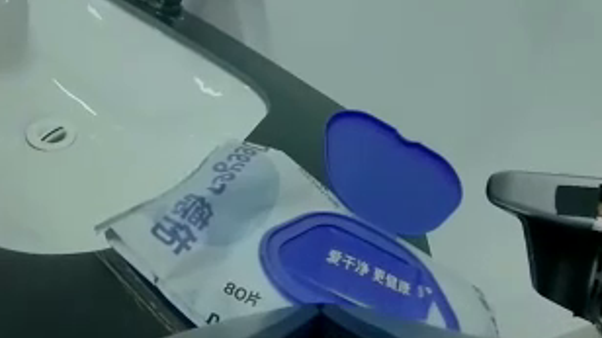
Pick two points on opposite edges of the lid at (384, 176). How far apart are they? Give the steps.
Real span ≈ 10.4 cm
Opposite edges: (325, 142), (450, 215)
Span in the image = √((450 − 325)² + (215 − 142)²) = 145 px
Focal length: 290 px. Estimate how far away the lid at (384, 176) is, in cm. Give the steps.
Distance = focal length × real span ÷ span in the image = 290 × 10.4 ÷ 145 = 20.8 cm
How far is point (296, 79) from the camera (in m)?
0.413
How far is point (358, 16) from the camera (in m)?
0.370
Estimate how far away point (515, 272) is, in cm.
53.7
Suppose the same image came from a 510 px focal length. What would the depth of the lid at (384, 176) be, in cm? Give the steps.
Distance = focal length × real span ÷ span in the image = 510 × 10.4 ÷ 145 = 36.6 cm
